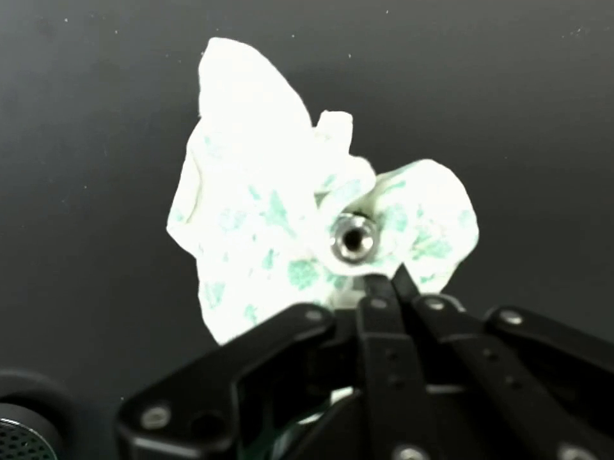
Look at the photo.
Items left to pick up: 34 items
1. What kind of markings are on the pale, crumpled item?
It has scattered green patches on a white background.
2. Estimate, in the real 3D scene, the distance from the point @ [354, 238] to point [339, 32]. Reply in plain English.
Straight line: 19.4 centimeters.
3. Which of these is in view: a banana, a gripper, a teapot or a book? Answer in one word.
Gripper
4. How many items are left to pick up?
There are 34 items left to pick up.
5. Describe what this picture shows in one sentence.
A black gripper reaches over a crumpled white and green cloth-like item lying on a dark surface.
